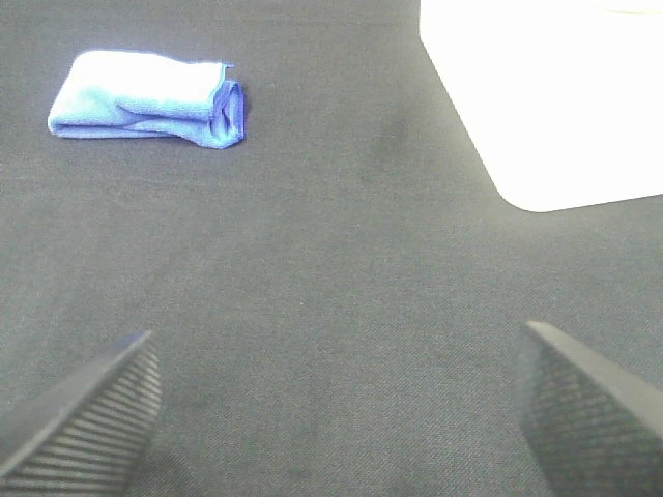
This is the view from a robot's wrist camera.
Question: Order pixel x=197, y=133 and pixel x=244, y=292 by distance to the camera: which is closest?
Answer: I'd say pixel x=244, y=292.

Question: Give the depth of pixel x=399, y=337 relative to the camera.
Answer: Pixel x=399, y=337 sits about 0.376 meters away.

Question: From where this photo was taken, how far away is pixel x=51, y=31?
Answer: Around 0.618 meters.

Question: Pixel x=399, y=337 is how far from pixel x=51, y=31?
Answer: Looks like 0.548 meters.

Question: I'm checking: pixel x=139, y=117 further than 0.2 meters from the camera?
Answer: yes

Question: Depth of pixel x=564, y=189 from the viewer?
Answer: Somewhere near 0.427 meters.

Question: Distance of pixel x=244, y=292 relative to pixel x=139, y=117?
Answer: Just about 0.209 meters.

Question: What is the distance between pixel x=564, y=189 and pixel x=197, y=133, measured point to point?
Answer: About 0.328 meters.

